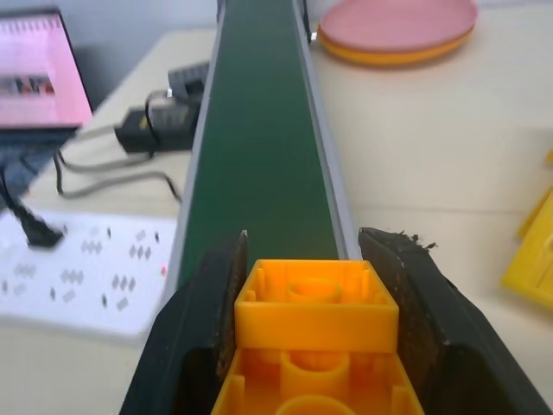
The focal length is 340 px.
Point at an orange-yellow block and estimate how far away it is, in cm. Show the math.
Pixel: (334, 306)
Edges: (235, 304), (396, 307)
Size in the image = √((396 - 235)² + (307 - 304)²) = 161 px
True size ≈ 3.2 cm
Distance = focal length × true size / size in the image = 340 × 3.2 / 161 = 6.8 cm
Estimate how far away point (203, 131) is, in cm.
27.8
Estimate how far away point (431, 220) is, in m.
0.257
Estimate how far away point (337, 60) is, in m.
0.458
